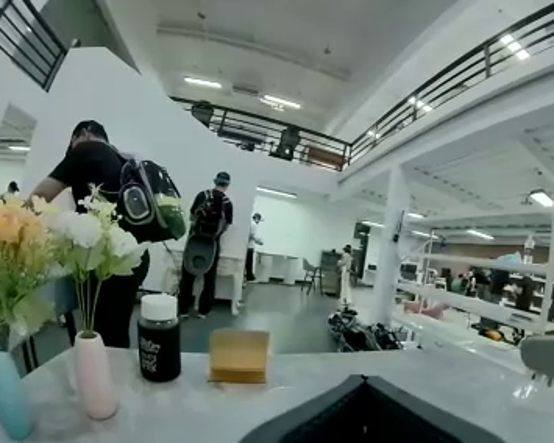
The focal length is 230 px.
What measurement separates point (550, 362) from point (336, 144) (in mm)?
6026

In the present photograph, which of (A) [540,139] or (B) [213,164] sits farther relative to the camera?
(B) [213,164]

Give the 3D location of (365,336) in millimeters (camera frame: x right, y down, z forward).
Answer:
(893, 1232, 2197)

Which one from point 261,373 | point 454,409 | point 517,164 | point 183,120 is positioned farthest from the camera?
point 183,120

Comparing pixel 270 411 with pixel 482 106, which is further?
pixel 482 106

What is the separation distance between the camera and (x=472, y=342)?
162.9 centimetres

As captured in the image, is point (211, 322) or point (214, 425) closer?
point (214, 425)

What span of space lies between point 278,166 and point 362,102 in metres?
2.617

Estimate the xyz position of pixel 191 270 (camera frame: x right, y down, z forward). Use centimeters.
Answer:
(-99.4, 53.1, 276.8)

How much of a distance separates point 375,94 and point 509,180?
363.9 centimetres

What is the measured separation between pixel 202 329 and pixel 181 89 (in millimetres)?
6907

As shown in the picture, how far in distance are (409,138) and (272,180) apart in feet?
9.998

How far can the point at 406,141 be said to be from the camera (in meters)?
2.779

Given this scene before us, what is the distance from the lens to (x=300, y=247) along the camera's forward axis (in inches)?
219.76

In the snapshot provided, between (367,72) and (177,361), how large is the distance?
6334 millimetres

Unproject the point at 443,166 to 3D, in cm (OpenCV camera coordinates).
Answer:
(240.9, -94.6, 294.4)

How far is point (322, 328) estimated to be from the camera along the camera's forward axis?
2.865 m

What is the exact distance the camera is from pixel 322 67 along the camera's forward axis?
5727 mm

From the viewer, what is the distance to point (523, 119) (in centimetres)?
118.2

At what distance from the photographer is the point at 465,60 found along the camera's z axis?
81.46 inches

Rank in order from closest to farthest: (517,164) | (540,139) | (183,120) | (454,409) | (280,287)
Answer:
(454,409)
(540,139)
(517,164)
(183,120)
(280,287)

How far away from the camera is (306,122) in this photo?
24.121 ft

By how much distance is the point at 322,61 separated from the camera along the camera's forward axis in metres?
5.519
